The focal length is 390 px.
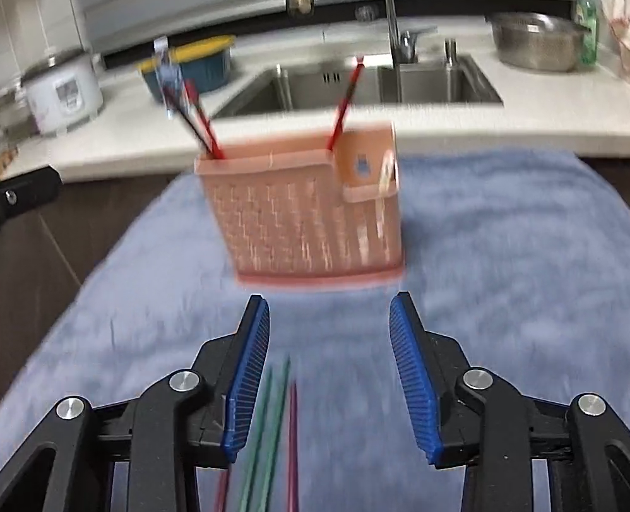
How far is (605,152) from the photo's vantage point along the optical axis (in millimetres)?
487

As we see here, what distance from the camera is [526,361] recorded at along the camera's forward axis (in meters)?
0.280

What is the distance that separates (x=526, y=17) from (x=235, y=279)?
977 mm

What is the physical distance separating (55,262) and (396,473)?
1093 mm

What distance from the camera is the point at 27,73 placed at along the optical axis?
0.847 metres

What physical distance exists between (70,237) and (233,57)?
714mm

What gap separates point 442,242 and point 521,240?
0.297 ft

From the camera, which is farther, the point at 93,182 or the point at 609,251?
the point at 93,182

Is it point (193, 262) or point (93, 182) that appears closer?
point (193, 262)

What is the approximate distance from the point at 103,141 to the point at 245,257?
627mm

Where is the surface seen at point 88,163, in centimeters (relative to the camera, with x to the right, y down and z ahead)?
(-48.5, -18.2, 71.6)

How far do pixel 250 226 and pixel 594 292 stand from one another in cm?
34.7

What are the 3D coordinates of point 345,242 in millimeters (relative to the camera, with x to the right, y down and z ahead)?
(29, -12, 368)

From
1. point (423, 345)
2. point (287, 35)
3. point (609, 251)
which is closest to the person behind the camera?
point (423, 345)

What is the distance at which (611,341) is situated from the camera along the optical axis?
262mm

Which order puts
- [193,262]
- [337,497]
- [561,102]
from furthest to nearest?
[561,102], [193,262], [337,497]

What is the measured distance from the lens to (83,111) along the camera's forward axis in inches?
38.20

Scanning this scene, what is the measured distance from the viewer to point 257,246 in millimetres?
392

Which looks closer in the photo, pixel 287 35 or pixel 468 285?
pixel 468 285

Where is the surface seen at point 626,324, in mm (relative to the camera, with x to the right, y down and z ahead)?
(278, 72, 268)

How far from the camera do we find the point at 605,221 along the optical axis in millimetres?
387

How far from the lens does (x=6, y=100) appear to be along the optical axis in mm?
929

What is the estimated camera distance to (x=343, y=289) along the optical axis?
39.4 centimetres
